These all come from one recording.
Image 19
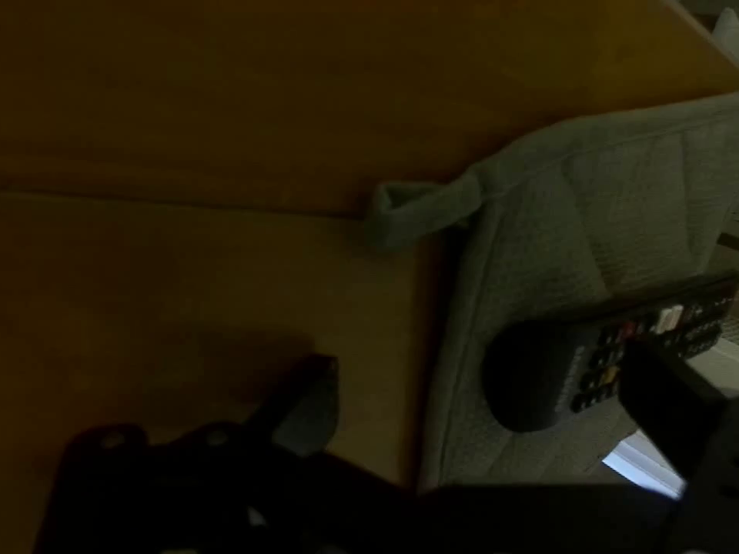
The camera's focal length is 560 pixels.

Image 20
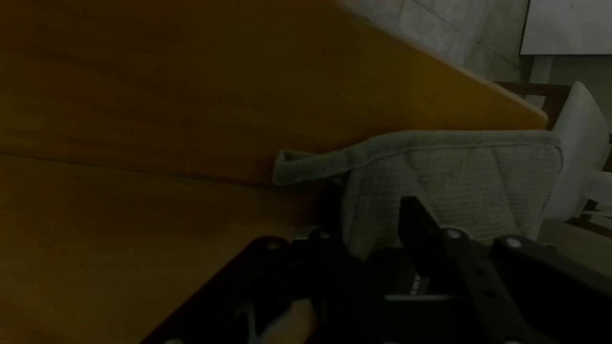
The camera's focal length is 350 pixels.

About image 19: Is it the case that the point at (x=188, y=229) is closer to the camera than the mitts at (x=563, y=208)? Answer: yep
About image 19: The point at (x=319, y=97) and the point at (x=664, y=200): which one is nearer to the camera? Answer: the point at (x=319, y=97)
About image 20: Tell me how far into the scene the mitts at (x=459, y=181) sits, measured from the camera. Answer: 19.9 cm
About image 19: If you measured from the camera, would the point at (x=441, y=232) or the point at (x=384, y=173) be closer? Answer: the point at (x=384, y=173)
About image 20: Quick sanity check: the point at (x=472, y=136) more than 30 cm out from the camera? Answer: nope
